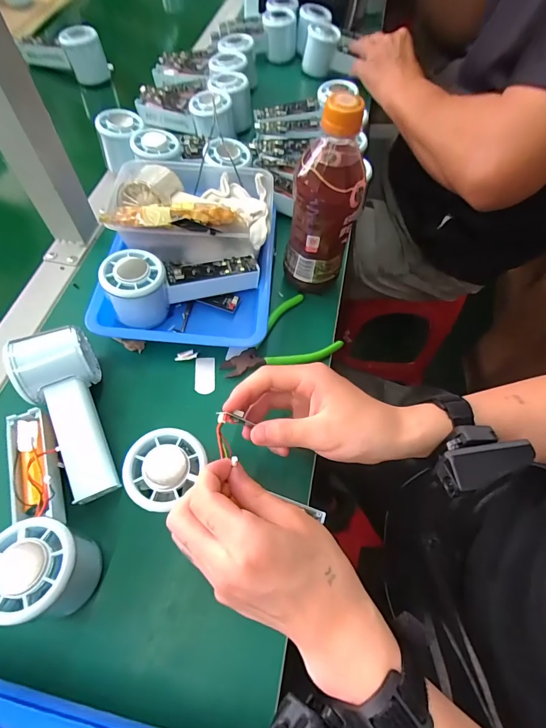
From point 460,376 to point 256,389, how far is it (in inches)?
38.85

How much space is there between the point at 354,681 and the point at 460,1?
1092 millimetres

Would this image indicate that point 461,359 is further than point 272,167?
Yes

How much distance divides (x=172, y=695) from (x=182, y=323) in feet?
0.985

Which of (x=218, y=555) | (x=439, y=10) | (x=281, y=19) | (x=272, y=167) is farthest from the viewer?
(x=439, y=10)

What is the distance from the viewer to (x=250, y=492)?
24.3 cm

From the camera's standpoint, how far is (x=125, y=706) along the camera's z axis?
24.3 cm

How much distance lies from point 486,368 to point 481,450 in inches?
35.80

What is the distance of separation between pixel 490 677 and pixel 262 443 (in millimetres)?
248

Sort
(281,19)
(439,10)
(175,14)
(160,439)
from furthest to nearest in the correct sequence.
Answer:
(175,14)
(439,10)
(281,19)
(160,439)

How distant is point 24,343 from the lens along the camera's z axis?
0.307 m

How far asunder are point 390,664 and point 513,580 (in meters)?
0.152

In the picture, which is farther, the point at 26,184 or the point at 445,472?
the point at 26,184

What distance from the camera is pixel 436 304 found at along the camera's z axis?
823 millimetres

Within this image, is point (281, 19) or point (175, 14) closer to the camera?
point (281, 19)

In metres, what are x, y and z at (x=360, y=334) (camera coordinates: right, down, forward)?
(0.226, -0.077, 0.941)

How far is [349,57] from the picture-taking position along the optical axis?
1.990 ft

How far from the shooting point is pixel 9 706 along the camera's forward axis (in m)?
0.205

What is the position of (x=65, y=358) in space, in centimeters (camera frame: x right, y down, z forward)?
(-17.3, -0.5, 30.3)

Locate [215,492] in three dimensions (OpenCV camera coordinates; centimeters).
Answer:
(-3.5, 7.9, 22.3)

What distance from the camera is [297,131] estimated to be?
49.8cm

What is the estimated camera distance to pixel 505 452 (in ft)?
0.880

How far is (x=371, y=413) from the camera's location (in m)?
0.278
